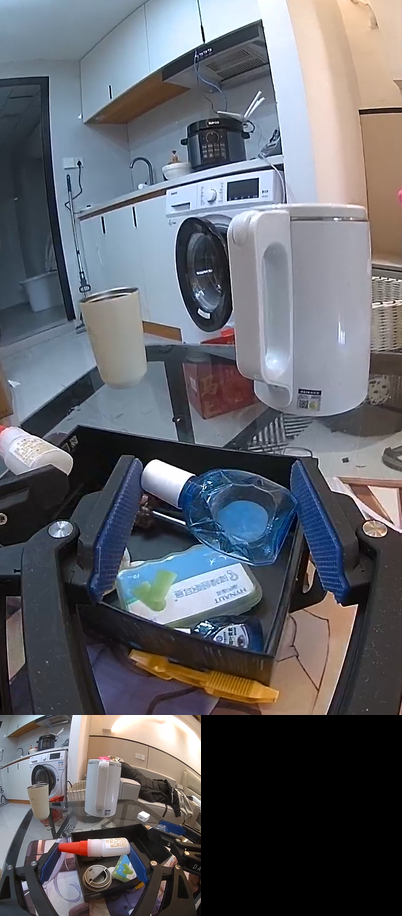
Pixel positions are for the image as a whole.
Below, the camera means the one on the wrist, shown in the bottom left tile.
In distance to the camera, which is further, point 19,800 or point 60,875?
point 19,800

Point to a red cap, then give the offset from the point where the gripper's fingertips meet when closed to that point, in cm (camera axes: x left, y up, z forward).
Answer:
(80, 847), offset (1.2, 0.3, -3.2)

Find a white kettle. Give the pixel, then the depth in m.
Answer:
(102, 789), 0.276 m

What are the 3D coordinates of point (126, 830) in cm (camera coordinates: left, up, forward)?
(-6.0, -3.4, 21.3)

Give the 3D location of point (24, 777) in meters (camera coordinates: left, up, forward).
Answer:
(1.228, 0.633, 1.080)

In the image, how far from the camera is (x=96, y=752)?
1.31 m

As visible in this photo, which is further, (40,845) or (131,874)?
(40,845)

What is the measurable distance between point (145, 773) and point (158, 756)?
18.59 inches

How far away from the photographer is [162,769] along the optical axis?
1298mm

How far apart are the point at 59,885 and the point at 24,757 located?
169.3cm

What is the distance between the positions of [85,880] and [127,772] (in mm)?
1089

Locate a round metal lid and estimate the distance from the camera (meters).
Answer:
[97, 877], 0.147 meters

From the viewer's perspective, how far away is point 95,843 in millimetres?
101

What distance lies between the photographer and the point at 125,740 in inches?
45.89

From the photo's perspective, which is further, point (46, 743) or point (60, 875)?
point (46, 743)

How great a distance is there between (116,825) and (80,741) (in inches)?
44.19

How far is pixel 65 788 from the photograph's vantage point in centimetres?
109.0

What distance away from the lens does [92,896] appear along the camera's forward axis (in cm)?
8.5

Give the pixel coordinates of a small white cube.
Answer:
(143, 816)

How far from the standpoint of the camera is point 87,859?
7.21 inches

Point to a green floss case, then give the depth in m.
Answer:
(124, 870), 0.160 m

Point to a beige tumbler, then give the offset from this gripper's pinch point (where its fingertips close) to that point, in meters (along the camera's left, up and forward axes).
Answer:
[39, 800], offset (0.197, 0.089, 0.142)
